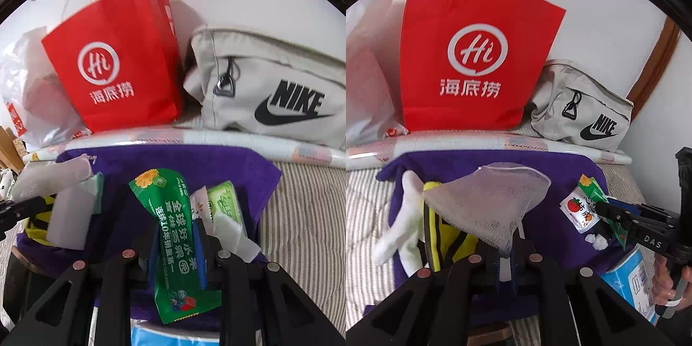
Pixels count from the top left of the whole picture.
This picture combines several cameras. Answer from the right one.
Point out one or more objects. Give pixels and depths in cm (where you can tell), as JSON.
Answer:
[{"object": "blue box", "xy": [631, 277]}, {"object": "white glove", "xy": [405, 213], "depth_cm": 10.6}, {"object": "tomato sachet", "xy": [577, 213], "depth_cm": 23.9}, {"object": "purple towel", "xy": [559, 170], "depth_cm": 28.9}, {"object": "white mesh pouch", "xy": [490, 205]}, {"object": "yellow-and-black cloth", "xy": [444, 234], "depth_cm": 11.5}]

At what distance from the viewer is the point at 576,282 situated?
6.1cm

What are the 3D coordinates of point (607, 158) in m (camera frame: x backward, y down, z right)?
(-0.388, -0.041, 0.233)

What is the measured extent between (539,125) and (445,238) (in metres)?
0.301

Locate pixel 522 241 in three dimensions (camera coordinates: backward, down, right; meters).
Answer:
(-0.090, 0.040, 0.002)

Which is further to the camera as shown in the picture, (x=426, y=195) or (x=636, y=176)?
(x=636, y=176)

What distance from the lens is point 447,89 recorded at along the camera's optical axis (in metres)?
0.211

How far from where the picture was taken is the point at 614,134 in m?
0.378

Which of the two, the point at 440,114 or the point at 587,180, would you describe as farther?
the point at 440,114

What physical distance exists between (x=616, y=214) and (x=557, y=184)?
12.6cm

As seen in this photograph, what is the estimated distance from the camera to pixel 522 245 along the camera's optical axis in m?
0.086

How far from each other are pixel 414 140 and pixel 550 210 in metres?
0.226

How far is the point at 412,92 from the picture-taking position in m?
0.191

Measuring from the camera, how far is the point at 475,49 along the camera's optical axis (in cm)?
17.5

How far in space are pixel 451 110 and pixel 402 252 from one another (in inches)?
8.86

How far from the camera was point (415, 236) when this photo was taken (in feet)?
0.371

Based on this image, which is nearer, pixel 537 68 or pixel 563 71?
pixel 537 68

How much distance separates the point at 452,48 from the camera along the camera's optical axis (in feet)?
0.531
